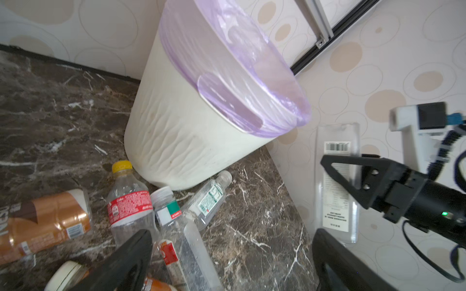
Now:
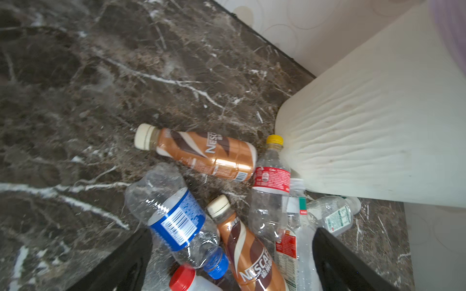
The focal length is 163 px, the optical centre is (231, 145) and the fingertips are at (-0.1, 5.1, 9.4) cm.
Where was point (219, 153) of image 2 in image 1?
[18, 227]
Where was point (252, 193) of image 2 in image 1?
[113, 233]
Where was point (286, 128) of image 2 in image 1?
[131, 149]
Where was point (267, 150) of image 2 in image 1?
[116, 180]
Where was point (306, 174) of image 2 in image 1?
[168, 180]
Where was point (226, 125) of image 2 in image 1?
[49, 181]
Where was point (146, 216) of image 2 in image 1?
out of view
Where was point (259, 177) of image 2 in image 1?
[110, 214]
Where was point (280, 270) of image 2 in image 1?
[175, 279]
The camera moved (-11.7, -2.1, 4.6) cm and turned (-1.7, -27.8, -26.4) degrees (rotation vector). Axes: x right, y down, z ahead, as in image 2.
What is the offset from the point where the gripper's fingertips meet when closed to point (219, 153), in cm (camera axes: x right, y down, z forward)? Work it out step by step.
In image 1: (18, 227)
Lens distortion: small
Corrected for the turn = (18, 227) rotated by (1.7, 27.8, 26.4) degrees = (148, 141)
Shift in x = 148 - 219 = -71 px
Pixels from centre = 148 - 231 = -83 px
Depth = (focal length * move right - pixels from centre * move ahead) / shift = (163 * (-11.7) - (-83) * 4.6) / (-71) = (-1907.1 - (-381.8)) / (-71) = -1525.3 / (-71) = 21.5 cm
Right of the camera = (x - centre x) * depth / focal length = (219 - 231) * 21.5 / 163 = -1.6 cm
Down from the camera = (y - centre y) * depth / focal length = (153 - 145) * 21.5 / 163 = 1.1 cm
From the fingertips = (right, down, depth) - fingertips = (-1.6, 1.1, 21.5) - (-0.1, 5.1, 9.4) = (-1.5, -4.0, 12.1) cm
If I closed now, would that point be between the fingertips? no
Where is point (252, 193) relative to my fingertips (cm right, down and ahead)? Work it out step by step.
In image 1: (113, 233)
Lens distortion: small
Corrected for the turn = (113, 233) rotated by (1.7, 27.8, 26.4) degrees = (188, 177)
Shift in x = 188 - 252 = -64 px
Pixels from centre = 188 - 231 = -43 px
Depth = (focal length * move right - pixels from centre * move ahead) / shift = (163 * (-11.7) - (-43) * 4.6) / (-64) = (-1907.1 - (-197.8)) / (-64) = -1709.3 / (-64) = 26.7 cm
Right of the camera ~ 3.5 cm
Down from the camera ~ 7.4 cm
From the fingertips = (right, down, depth) - fingertips = (3.5, 7.4, 26.7) - (-0.1, 5.1, 9.4) = (3.6, 2.3, 17.3) cm
If I closed now, would that point be between the fingertips? no
